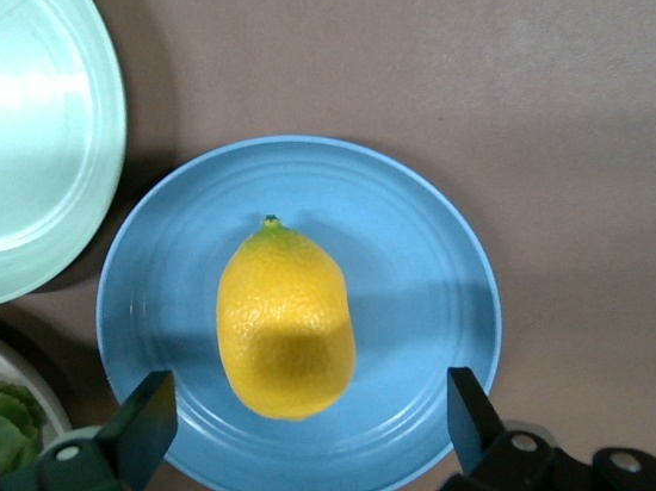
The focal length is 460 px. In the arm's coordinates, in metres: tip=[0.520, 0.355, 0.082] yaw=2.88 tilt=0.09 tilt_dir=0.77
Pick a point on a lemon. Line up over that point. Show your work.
Lemon: at (285, 330)
Spot straight below the gripper: (317, 345)
Offset right in the image ≈ -0.013 m
Offset up in the image ≈ 0.007 m
Image right, in the arm's axes = (cos(yaw), sin(yaw)) = (cos(2.88), sin(2.88)) = (-0.966, 0.259)
Image up, in the arm's axes = (-sin(yaw), cos(yaw)) = (-0.259, -0.966)
Move = offset right × image right + offset up × image up = -0.013 × (-0.966, 0.259) + 0.007 × (-0.259, -0.966) = (0.011, -0.010) m
Goal = tip + move = (0.520, 0.355) + (0.011, -0.010) = (0.531, 0.345) m
Distance to move = √(0.011² + (-0.010)²) = 0.015 m
Lined up before the move (within 0.02 m)? 0.015 < 0.02, so yes
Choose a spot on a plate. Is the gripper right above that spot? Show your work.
Plate: at (424, 299)
Spot straight below the gripper: (317, 345)
Offset right in the image ≈ 0.049 m
Offset up in the image ≈ -0.002 m
Image right, in the arm's axes = (cos(yaw), sin(yaw)) = (cos(2.88), sin(2.88)) = (-0.966, 0.259)
Image up, in the arm's axes = (-sin(yaw), cos(yaw)) = (-0.259, -0.966)
Move = offset right × image right + offset up × image up = 0.049 × (-0.966, 0.259) + (-0.002) × (-0.259, -0.966) = (-0.047, 0.015) m
Goal = tip + move = (0.520, 0.355) + (-0.047, 0.015) = (0.473, 0.370) m
Distance to move = √((-0.047)² + 0.015²) = 0.049 m
Lined up (within 0.02 m)? 0.049 ≥ 0.02, so no
